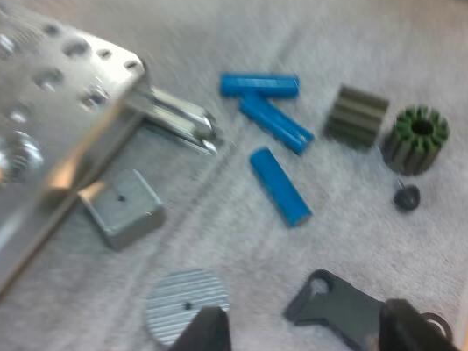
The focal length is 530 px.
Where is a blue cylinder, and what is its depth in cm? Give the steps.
Location: (288, 202)
Edges: (269, 193), (289, 180)
Apparent size = √((289 - 269)² + (193 - 180)²) = 24 px
Physical size ≈ 1.8 cm
Distance from the camera = focal length · physical size / apparent size = 530 · 1.8 / 24 = 39.8 cm
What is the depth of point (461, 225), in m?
0.39
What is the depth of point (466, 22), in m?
0.50
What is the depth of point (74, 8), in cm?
48.0
